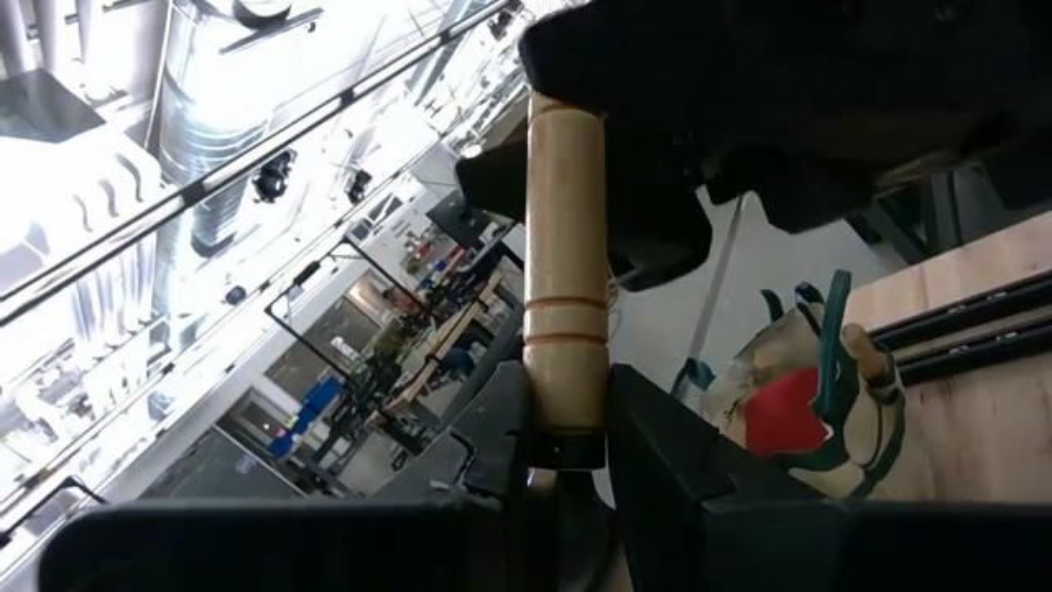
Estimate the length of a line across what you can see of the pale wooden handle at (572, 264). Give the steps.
Real size ≈ 1.5 cm
Edge pixels: (527, 263), (605, 265)
Size in the image = √((605 - 527)² + (265 - 263)²) = 78 px
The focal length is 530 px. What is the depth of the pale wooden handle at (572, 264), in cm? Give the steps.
Distance from the camera = focal length · real size / size in the image = 530 · 1.5 / 78 = 10.2 cm
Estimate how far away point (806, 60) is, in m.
0.092
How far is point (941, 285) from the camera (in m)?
0.561
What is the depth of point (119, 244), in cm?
288.4
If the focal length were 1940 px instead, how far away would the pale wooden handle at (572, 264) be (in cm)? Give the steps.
Distance from the camera = focal length · real size / size in the image = 1940 · 1.5 / 78 = 37.3 cm
